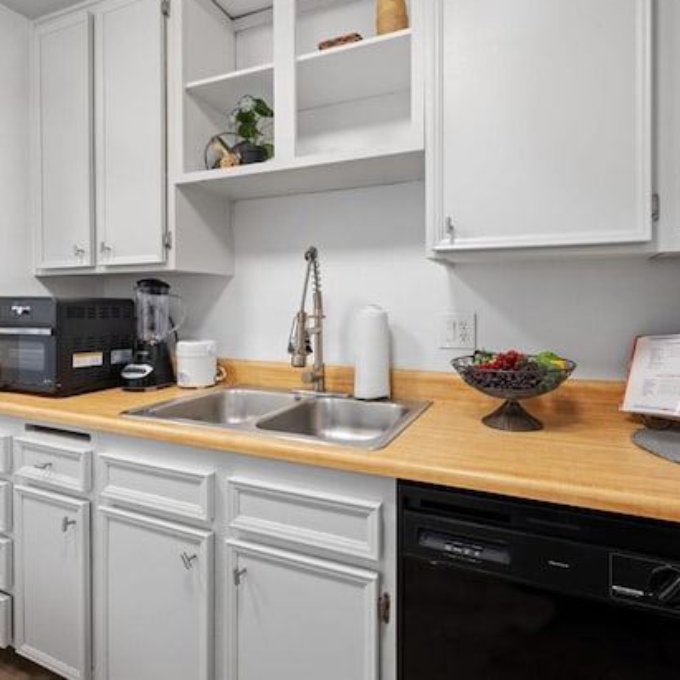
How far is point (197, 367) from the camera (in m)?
1.735
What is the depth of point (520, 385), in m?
1.146
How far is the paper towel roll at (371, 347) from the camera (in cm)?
150.2
